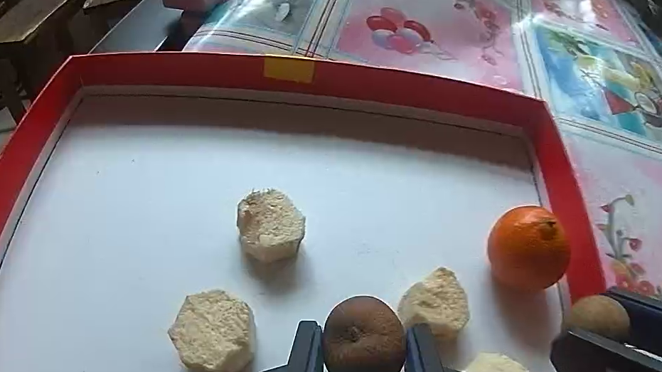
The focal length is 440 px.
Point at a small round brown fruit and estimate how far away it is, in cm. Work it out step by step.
Pixel: (365, 352)
Opposite edges: (323, 344), (404, 344)
Size in pixels = 404 - 323 = 81 px
Real size ~ 2.1 cm
Distance from the camera = focal length * real size / size in pixels = 440 * 2.1 / 81 = 11.4 cm
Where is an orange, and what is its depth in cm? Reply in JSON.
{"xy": [527, 246], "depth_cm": 15.8}
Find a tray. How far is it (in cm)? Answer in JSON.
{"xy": [104, 214], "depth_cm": 17.2}
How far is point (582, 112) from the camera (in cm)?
26.3
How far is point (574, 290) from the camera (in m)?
0.17
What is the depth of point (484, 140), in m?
0.23
